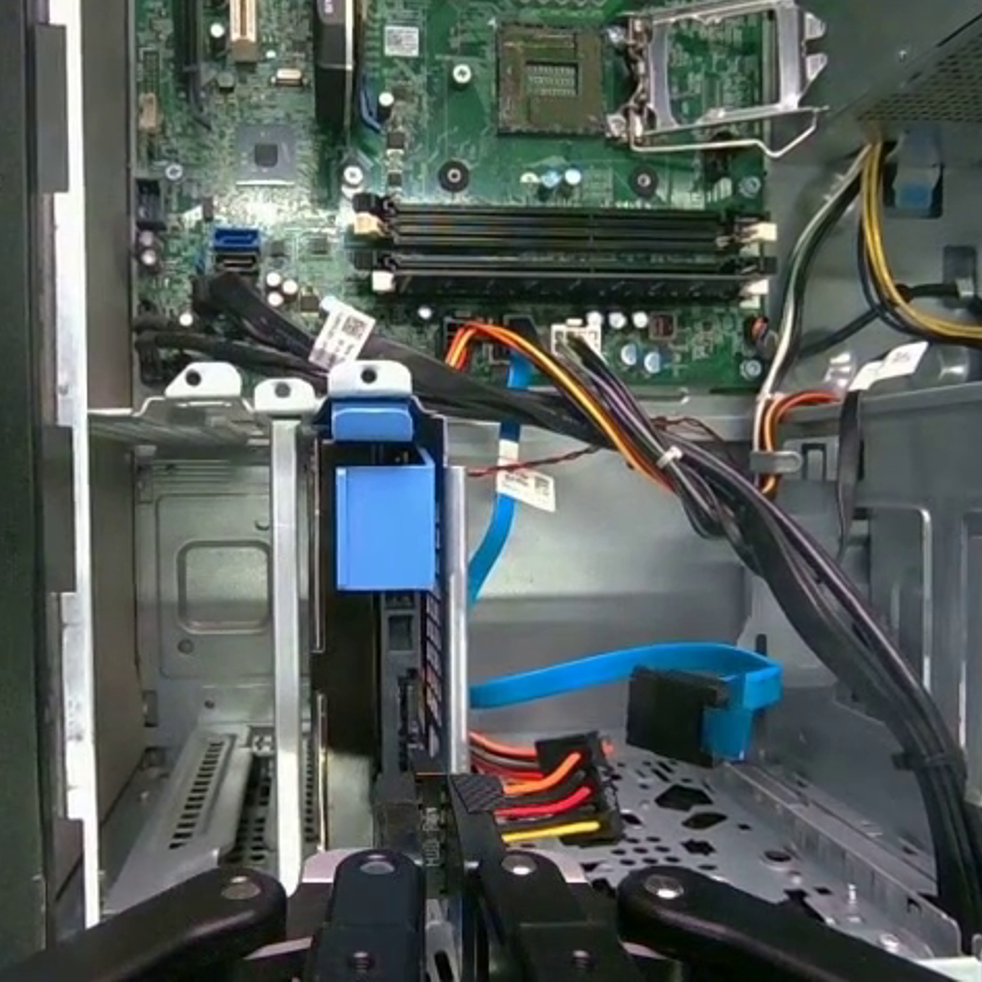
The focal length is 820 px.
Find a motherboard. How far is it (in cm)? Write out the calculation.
Position in the image: (400, 154)
Endpoints: (135, 189), (763, 189)
Size in the image = 763 - 135 = 628 px
Actual size ≈ 24.3 cm
Depth = focal length · actual size / size in the image = 820 · 24.3 / 628 = 31.7 cm
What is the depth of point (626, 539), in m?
0.34
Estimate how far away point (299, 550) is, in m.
0.18
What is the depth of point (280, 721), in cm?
17.7
